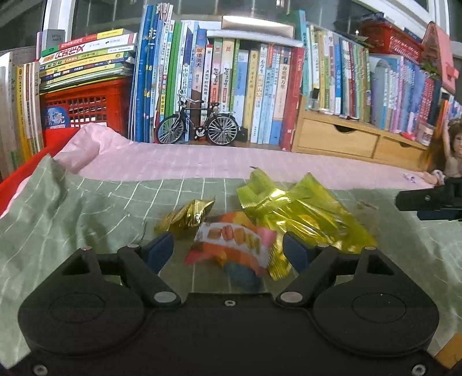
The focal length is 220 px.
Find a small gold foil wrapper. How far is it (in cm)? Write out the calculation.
Location: (188, 217)
Endpoints: (180, 208), (191, 227)
Size in pixels = sqrt((191 - 180)^2 + (227 - 208)^2) = 22 px
Real size: about 2.2 cm
Depth = focal length * real size / size in pixels = 220 * 2.2 / 22 = 22.0 cm
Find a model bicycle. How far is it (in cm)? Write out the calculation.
Location: (220, 127)
Endpoints: (169, 116), (235, 137)
Size in pixels = sqrt((235 - 169)^2 + (137 - 116)^2) = 69 px
Real size: about 14.8 cm
Depth = focal length * real size / size in pixels = 220 * 14.8 / 69 = 47.2 cm
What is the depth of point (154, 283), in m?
0.06
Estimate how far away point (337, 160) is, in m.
0.45
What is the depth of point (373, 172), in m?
0.42
